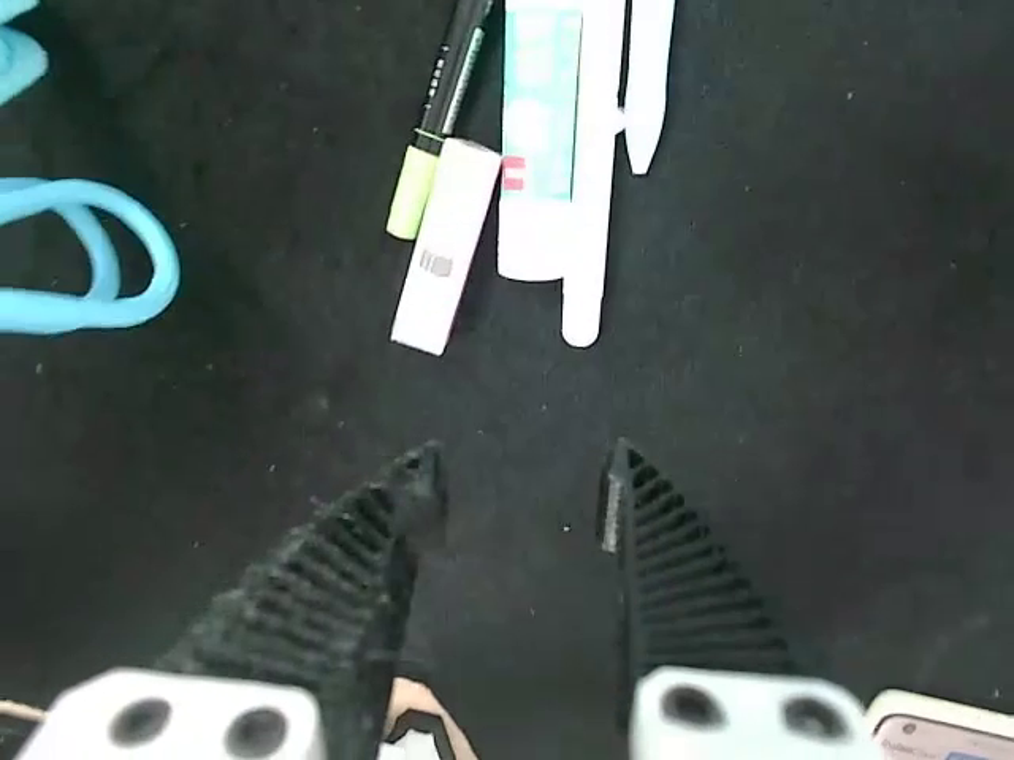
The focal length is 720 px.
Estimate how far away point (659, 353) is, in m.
0.231
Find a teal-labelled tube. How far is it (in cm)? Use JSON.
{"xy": [541, 127], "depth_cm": 20.2}
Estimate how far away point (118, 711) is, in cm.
7.4
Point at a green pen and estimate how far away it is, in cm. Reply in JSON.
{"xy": [436, 133], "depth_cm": 20.7}
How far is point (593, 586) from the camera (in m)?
0.262
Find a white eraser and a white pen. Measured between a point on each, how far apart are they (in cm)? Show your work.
White eraser: pixel (442, 252), depth ≈ 21.0 cm
White pen: pixel (612, 157), depth ≈ 21.1 cm
Offset across the image ≈ 5.7 cm
Depth offset = 21.1 − 21.0 = 0.1 cm
Straight-line distance = √(offset across the image² + depth offset²) = √(5.7² + 0.1²) = 5.7 cm
